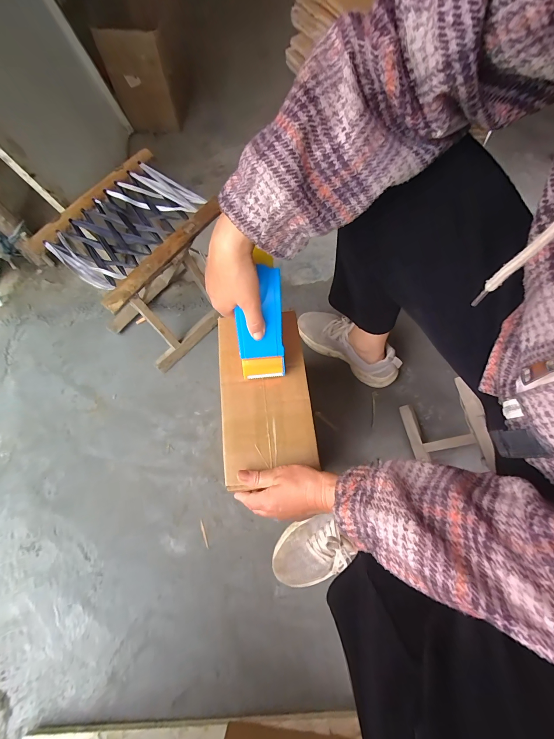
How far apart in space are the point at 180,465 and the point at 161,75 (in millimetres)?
1087

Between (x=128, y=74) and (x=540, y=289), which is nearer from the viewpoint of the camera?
(x=540, y=289)

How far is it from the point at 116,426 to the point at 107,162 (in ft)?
2.846

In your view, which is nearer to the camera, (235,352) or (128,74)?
(235,352)

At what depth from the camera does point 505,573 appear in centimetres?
21.3

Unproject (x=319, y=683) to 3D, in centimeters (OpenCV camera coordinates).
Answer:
(6.8, 50.1, 46.9)

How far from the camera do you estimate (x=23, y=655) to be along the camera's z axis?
1.634 ft

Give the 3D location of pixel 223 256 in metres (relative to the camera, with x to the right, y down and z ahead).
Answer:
(-0.055, -0.115, 0.302)

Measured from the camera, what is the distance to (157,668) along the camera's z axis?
484mm

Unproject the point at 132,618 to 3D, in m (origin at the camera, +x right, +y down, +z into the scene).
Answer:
(-0.252, 0.434, 0.512)

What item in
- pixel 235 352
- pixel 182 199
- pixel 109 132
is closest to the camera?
pixel 235 352

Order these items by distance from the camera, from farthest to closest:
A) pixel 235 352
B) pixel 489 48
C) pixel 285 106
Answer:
pixel 235 352 > pixel 285 106 > pixel 489 48

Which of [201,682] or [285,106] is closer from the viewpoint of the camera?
[285,106]

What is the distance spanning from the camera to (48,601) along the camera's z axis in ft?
1.700

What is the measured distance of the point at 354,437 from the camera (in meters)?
0.624

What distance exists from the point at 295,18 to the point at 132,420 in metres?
0.812

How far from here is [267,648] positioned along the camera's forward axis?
0.490m

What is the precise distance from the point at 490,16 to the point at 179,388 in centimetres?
66.6

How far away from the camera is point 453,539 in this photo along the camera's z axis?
0.250m

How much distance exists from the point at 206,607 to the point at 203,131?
4.577 feet

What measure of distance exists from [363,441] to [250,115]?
148.1 cm

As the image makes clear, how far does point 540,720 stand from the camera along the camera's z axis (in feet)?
0.627

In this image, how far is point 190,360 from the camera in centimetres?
69.8
